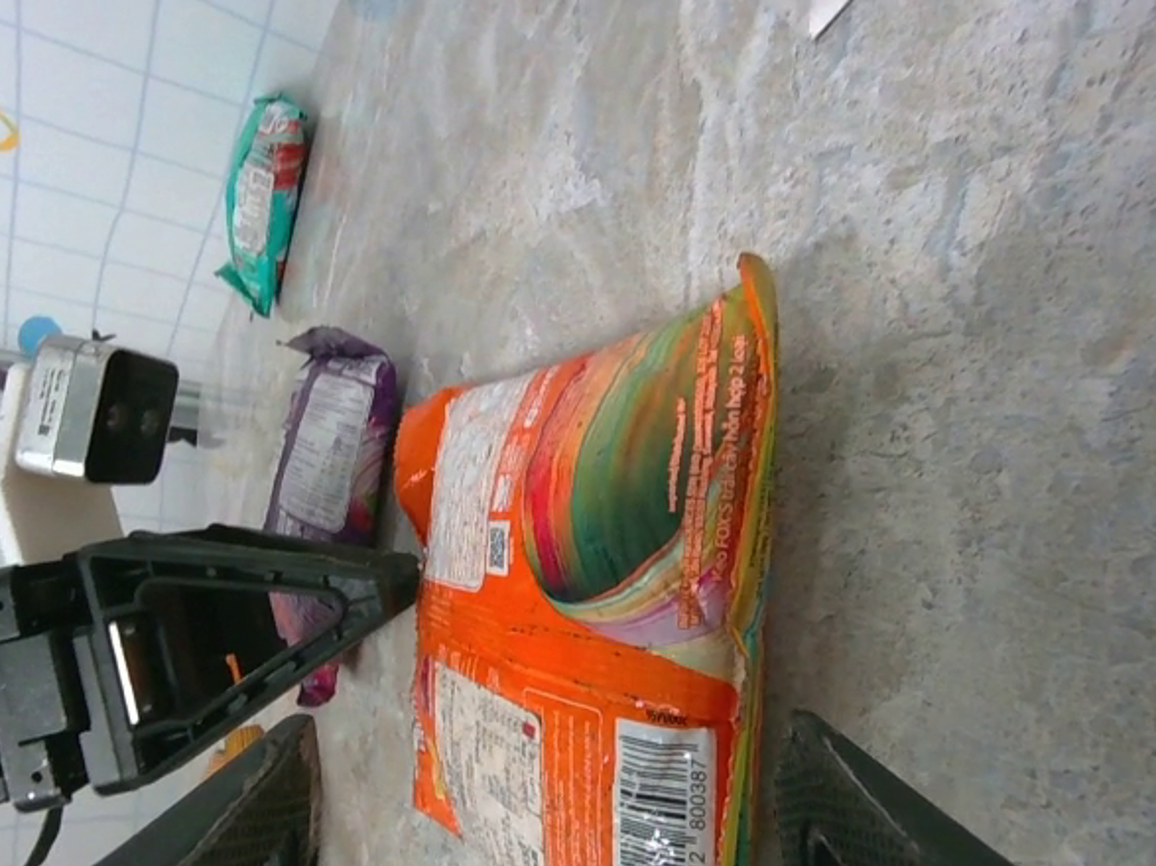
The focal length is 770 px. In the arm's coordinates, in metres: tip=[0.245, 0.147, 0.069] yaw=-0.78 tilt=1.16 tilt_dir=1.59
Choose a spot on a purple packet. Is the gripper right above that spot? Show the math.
Purple packet: at (343, 402)
Where the gripper would land: (865, 731)
Gap right in the image ≈ -0.213 m
Gap up in the image ≈ 0.114 m
Image right, in the arm's axes = (cos(yaw), sin(yaw)) = (cos(-0.78), sin(-0.78)) = (0.711, -0.703)
Image up, in the arm's axes = (-sin(yaw), cos(yaw)) = (0.703, 0.711)
Move = gap right × image right + gap up × image up = -0.213 × (0.711, -0.703) + 0.114 × (0.703, 0.711) = (-0.071, 0.231) m
New position = tip + move = (0.245, 0.147) + (-0.071, 0.231) = (0.174, 0.378) m
Length of the move = √((-0.071)² + 0.231²) = 0.242 m
Lined up (within 0.02 m)? 0.242 ≥ 0.02, so no
